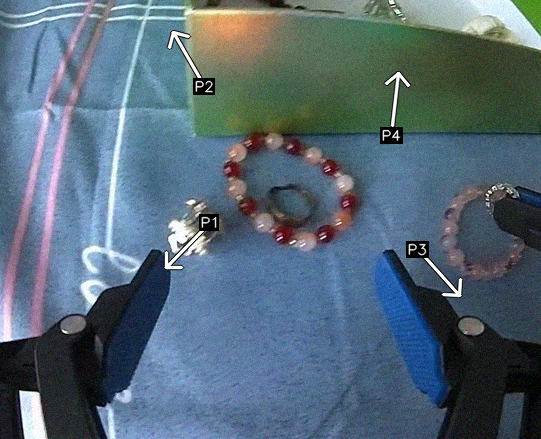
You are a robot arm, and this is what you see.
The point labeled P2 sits nineteen centimetres from the camera.
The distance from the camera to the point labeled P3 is fifteen centimetres.
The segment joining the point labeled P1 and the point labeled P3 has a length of thirteen centimetres.
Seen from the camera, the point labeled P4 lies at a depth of fourteen centimetres.
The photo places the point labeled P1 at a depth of eleven centimetres.
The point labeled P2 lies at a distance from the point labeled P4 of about fourteen centimetres.
